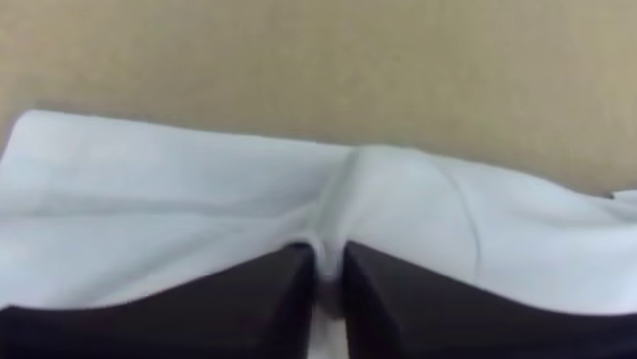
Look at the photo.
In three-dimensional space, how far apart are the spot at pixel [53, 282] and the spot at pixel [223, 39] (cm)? Just about 11.9 centimetres.
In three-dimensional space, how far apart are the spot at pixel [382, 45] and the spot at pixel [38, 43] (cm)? Just about 15.6 centimetres.
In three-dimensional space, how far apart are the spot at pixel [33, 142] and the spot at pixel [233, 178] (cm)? Just about 8.3 centimetres.
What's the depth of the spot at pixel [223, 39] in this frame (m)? 0.182 metres or so.
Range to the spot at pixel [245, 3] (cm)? Its depth is about 18.5 centimetres.
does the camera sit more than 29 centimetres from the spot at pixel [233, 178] No
